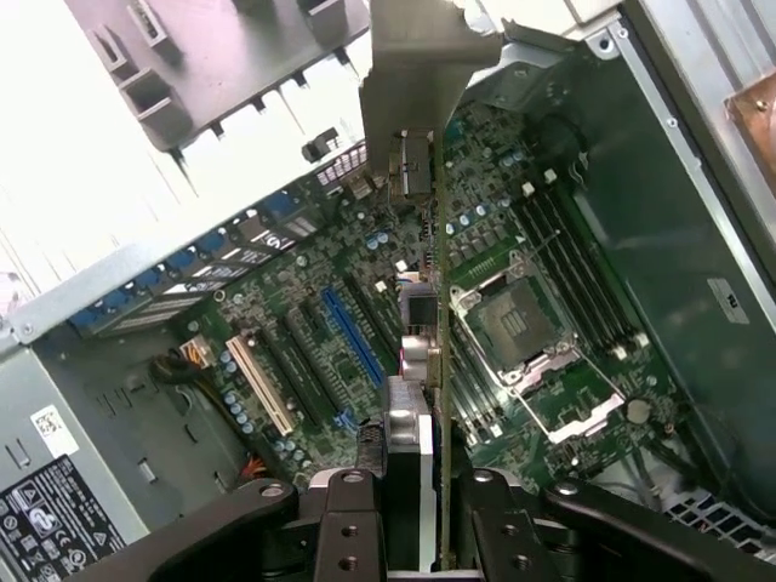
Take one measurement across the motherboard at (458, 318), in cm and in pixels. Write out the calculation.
Actual size ≈ 31.9 cm
Edges: (239, 426), (599, 250)
Apparent size = sqrt((599 - 239)^2 + (426 - 250)^2) = 401 px
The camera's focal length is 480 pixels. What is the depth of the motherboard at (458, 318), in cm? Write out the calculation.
Depth = focal length * actual size / apparent size = 480 * 31.9 / 401 = 38.2 cm
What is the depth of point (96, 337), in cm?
27.8
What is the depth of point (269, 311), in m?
0.379
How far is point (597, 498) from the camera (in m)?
0.097
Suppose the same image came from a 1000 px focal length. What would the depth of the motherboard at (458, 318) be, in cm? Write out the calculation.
Depth = focal length * actual size / apparent size = 1000 * 31.9 / 401 = 79.6 cm
